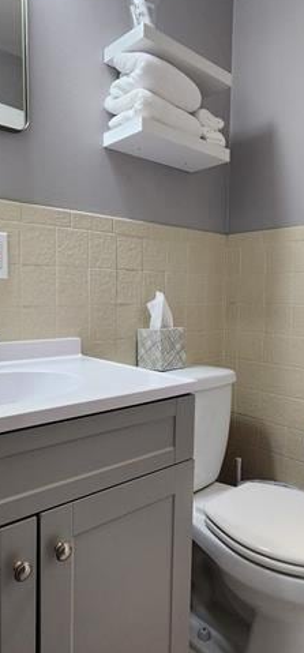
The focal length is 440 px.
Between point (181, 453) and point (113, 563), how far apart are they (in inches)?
9.3

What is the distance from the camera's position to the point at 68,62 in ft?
3.89

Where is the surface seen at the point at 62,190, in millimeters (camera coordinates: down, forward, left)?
(-369, 1180, 245)

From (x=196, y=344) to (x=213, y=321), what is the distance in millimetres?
130

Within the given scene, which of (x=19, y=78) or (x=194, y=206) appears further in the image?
(x=194, y=206)

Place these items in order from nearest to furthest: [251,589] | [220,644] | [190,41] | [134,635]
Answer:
[134,635] < [251,589] < [220,644] < [190,41]

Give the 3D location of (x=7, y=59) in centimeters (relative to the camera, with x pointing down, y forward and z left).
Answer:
(-65, 105, 35)

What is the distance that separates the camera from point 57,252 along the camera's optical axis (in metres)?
1.17

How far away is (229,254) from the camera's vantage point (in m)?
1.74

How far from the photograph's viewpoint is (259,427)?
5.36ft

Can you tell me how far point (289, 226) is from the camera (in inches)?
60.9

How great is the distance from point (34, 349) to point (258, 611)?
0.85 metres

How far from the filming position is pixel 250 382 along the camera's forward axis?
1.67 m

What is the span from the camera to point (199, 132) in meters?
1.35

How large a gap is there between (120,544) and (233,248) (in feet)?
4.01

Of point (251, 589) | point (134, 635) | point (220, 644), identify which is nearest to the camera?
point (134, 635)

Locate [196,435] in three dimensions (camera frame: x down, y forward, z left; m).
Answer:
(0.31, 1.26, -0.13)

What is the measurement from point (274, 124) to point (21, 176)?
96 cm

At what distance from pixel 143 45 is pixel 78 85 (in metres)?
0.20

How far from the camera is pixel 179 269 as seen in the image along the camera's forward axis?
5.06 feet

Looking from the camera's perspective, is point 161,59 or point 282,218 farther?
point 282,218

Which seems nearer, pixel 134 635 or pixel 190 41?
pixel 134 635

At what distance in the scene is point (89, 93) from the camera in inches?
48.5
